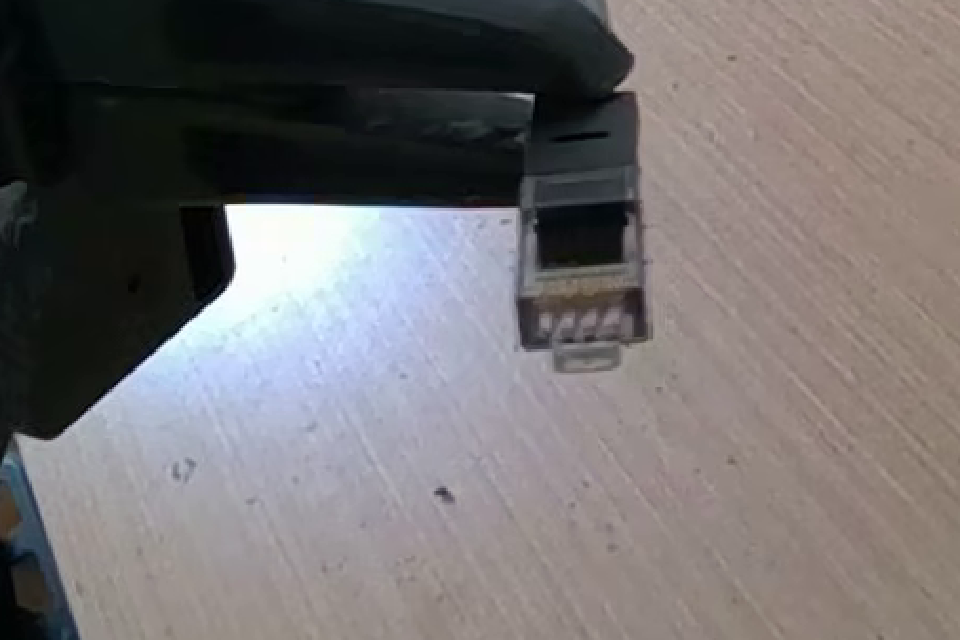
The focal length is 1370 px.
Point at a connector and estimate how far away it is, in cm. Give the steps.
Pixel: (565, 165)
Edge pixels: (518, 237), (640, 229)
Apparent size = √((640 − 518)² + (237 − 229)²) = 122 px
Actual size ≈ 1.3 cm
Depth = focal length × actual size ÷ apparent size = 1370 × 1.3 ÷ 122 = 14.6 cm
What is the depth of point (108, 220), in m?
0.20
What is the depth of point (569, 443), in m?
0.44
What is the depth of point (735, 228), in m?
0.44
